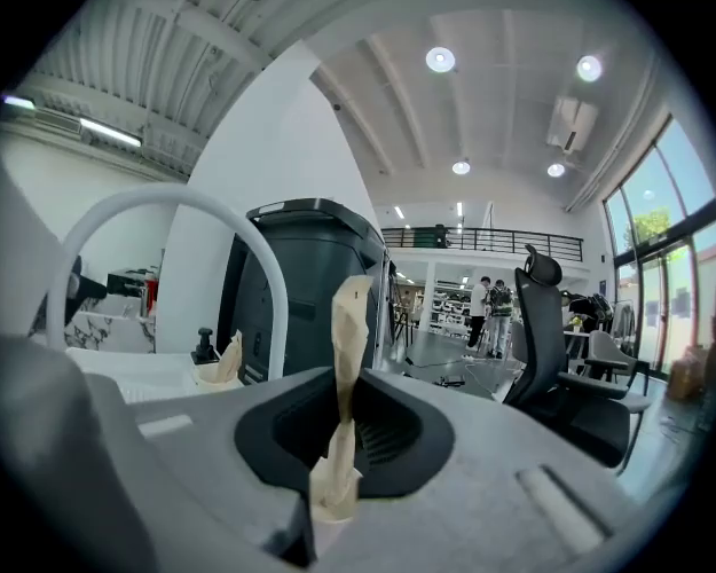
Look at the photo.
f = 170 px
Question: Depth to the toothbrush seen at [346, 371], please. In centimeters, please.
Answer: 9.2 centimeters

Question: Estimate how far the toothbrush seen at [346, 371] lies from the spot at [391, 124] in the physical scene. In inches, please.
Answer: 240.5 inches

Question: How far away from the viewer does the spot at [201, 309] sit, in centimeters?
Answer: 50.2 centimeters

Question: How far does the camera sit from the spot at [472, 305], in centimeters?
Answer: 345.1 centimeters

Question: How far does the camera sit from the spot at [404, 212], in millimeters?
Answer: 5851 millimeters

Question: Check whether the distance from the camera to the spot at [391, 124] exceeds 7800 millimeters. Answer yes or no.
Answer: No

